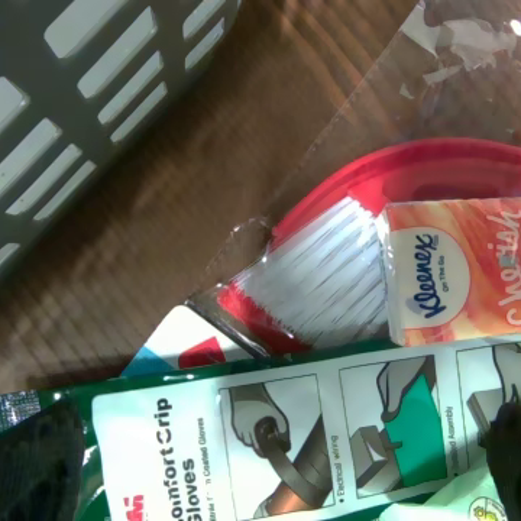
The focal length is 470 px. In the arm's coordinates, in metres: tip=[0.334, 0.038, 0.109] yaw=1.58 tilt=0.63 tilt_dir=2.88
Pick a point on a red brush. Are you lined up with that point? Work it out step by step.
Red brush: pixel (307, 297)
Where the gripper would land, going straight down: (240, 378)
Error right in the picture ~ 0.029 m
Error up in the picture ~ 0.034 m
Picture right, in the arm's axes = (cos(yaw), sin(yaw)) = (cos(1.58), sin(1.58)) = (-0.009, 1.000)
Picture up, in the arm's axes = (-sin(yaw), cos(yaw)) = (-1.000, -0.009)
Move = error right * picture right + error up * picture up = 0.029 * (-0.009, 1.000) + 0.034 * (-1.000, -0.009) = (-0.034, 0.029) m
New position = tip + move = (0.334, 0.038) + (-0.034, 0.029) = (0.300, 0.067) m
Length of the move = sqrt((-0.034)**2 + 0.029**2) = 0.045 m
Lined up (within 0.02 m)? 0.045 >= 0.02, so no
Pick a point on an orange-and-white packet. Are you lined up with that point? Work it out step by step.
Orange-and-white packet: pixel (488, 274)
Where the gripper would land, going straight down: (240, 378)
Error right in the picture ~ 0.087 m
Error up in the picture ~ 0.040 m
Picture right, in the arm's axes = (cos(yaw), sin(yaw)) = (cos(1.58), sin(1.58)) = (-0.009, 1.000)
Picture up, in the arm's axes = (-sin(yaw), cos(yaw)) = (-1.000, -0.009)
Move = error right * picture right + error up * picture up = 0.087 * (-0.009, 1.000) + 0.040 * (-1.000, -0.009) = (-0.041, 0.087) m
New position = tip + move = (0.334, 0.038) + (-0.041, 0.087) = (0.293, 0.125) m
Length of the move = sqrt((-0.041)**2 + 0.087**2) = 0.096 m
Lined up (within 0.02 m)? 0.096 >= 0.02, so no
